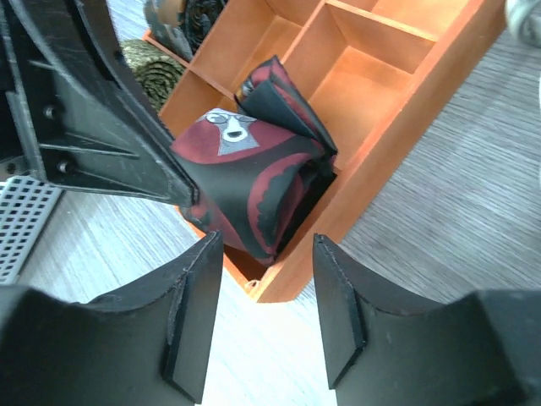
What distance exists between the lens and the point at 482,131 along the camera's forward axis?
18.9 centimetres

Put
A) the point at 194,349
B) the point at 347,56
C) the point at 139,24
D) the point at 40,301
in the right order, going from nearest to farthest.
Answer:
1. the point at 40,301
2. the point at 194,349
3. the point at 347,56
4. the point at 139,24

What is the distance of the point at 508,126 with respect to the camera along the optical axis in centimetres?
18.3

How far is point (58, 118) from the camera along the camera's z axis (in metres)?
0.166

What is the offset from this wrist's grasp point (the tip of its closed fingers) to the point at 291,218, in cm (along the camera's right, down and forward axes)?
(1.3, -1.0, 2.5)

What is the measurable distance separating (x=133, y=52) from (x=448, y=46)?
23.5cm

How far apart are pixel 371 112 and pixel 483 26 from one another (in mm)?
75

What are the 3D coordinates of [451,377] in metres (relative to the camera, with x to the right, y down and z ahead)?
(0.023, 0.022, 0.042)

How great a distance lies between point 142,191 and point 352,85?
0.527ft

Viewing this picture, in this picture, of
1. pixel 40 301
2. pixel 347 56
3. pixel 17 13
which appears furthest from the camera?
pixel 347 56

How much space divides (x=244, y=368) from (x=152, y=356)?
194mm

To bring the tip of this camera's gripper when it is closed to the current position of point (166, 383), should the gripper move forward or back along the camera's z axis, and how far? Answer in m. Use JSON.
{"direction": "back", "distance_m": 0.073}

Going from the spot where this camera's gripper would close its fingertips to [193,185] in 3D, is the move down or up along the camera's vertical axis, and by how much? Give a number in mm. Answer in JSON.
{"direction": "up", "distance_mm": 27}

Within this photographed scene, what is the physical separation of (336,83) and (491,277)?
16.2 centimetres

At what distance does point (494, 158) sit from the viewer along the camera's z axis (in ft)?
0.602

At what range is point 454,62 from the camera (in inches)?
6.93

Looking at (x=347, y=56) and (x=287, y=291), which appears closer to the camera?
(x=287, y=291)

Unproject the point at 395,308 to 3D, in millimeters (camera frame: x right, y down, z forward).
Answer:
(25, 22, 68)

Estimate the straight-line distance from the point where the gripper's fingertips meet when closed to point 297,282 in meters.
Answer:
0.074

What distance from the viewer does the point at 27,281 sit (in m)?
0.428

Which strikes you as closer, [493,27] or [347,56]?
[493,27]

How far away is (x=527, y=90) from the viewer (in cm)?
18.2

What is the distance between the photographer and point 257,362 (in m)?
0.234

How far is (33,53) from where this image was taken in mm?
146

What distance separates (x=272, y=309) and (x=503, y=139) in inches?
7.04

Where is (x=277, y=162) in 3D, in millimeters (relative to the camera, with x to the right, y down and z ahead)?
(3, -18, 149)
